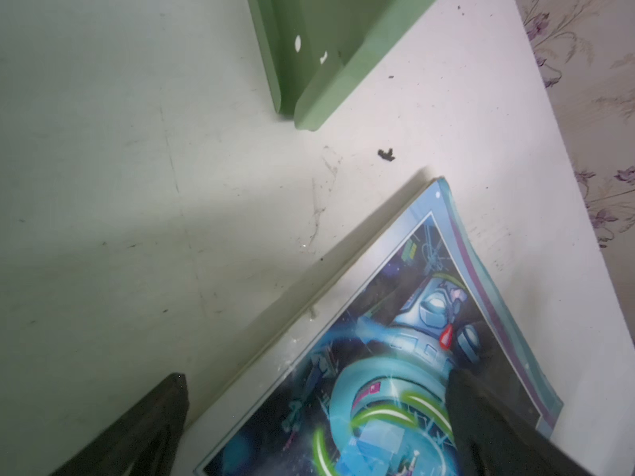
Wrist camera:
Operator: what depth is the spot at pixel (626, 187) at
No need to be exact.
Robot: Around 313 mm.
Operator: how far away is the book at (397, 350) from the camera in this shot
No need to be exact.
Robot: It's about 149 mm away.
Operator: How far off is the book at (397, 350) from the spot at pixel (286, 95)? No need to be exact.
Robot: Approximately 140 mm.
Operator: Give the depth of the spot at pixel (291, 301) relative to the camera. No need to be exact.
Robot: Close to 126 mm.
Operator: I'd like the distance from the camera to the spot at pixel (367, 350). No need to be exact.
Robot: Approximately 141 mm.
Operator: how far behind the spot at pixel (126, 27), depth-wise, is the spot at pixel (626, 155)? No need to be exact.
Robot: Roughly 194 mm farther from the camera.
